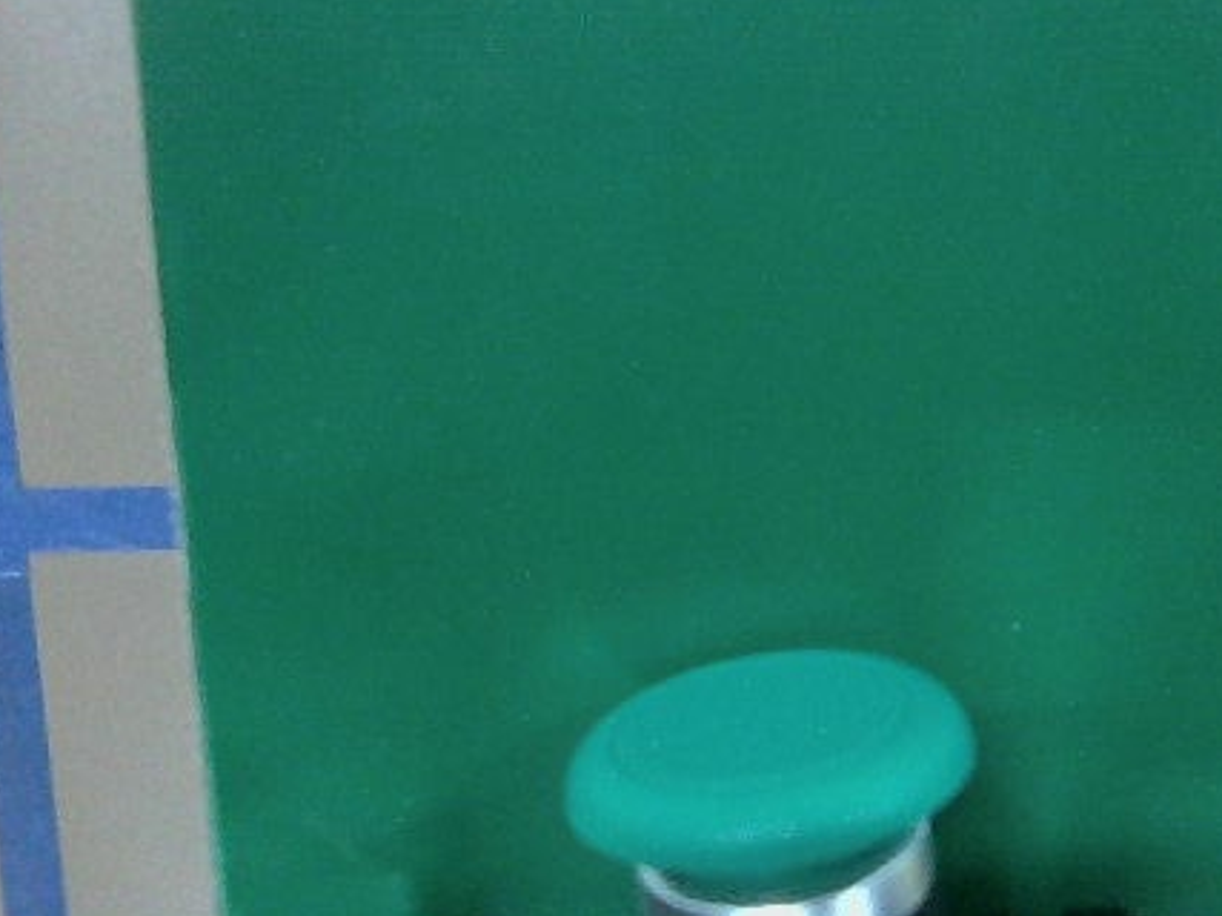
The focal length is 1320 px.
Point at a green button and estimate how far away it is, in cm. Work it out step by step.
Pixel: (754, 774)
Edges: (567, 812), (968, 732)
Apparent size = sqrt((968 - 567)**2 + (812 - 732)**2) = 409 px
Physical size ~ 4.1 cm
Depth = focal length * physical size / apparent size = 1320 * 4.1 / 409 = 13.2 cm
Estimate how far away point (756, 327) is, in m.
0.136
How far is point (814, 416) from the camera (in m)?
0.137
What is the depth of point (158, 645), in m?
0.209
